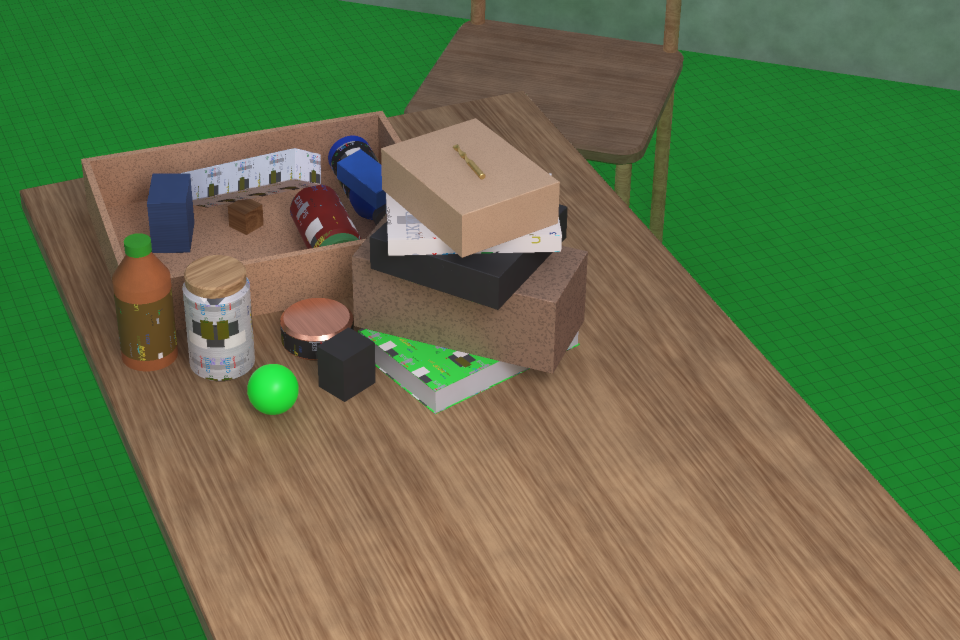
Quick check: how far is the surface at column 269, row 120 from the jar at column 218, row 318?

2.23 metres

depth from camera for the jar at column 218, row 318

2.12 metres

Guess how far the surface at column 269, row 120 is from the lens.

4.30 metres

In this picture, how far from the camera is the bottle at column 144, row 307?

2.14 metres

